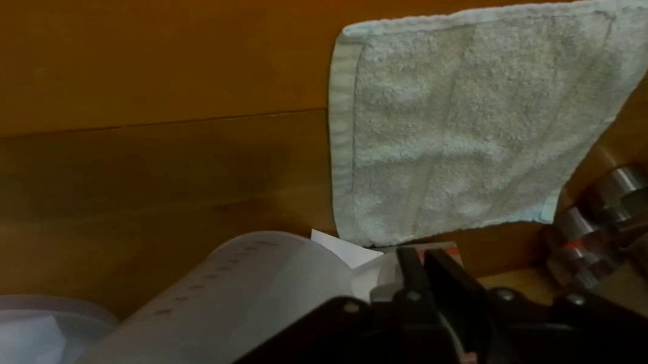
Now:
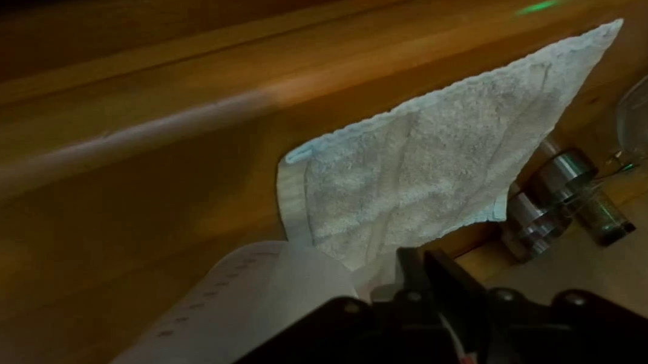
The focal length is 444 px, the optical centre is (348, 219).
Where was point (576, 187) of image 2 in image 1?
[634, 210]
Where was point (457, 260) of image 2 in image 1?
[495, 277]
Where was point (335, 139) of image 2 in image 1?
[392, 28]
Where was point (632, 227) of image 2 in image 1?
out of view
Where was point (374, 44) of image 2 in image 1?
out of view
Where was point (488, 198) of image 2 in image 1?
[537, 193]
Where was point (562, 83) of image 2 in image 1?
[626, 45]
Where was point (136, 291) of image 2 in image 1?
[183, 150]
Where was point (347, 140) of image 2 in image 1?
[403, 33]
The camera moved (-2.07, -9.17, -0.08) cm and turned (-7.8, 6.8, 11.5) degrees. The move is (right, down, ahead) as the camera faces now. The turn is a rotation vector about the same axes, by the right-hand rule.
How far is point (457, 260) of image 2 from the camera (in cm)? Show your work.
Same point in image 1: (495, 277)
Lens distortion: small
With the camera's turn undone = (495, 277) rotated by (7.8, -6.8, -11.5) degrees = (441, 192)
Disparity in y = 192 - 260 = -68 px
Pixels from centre = 192 - 219 = -27 px
Depth = (focal length · move down - pixels from centre · move ahead) / disparity = (444 · (-9.17) - (-27) · (-0.08)) / (-68) = (-4071.48 - 2.16) / (-68) = -4073.64 / (-68) = 59.9 cm
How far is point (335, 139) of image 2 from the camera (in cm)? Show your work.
Same point in image 1: (392, 28)
Lens distortion: small
With the camera's turn undone = (392, 28) rotated by (7.8, -6.8, -11.5) degrees = (293, -48)
Disparity in y = -48 - 139 = -187 px
Pixels from centre = -48 - 219 = -267 px
Depth = (focal length · move down - pixels from centre · move ahead) / disparity = (444 · (-9.17) - (-267) · (-0.08)) / (-187) = (-4071.48 - 21.36) / (-187) = -4092.84 / (-187) = 21.9 cm
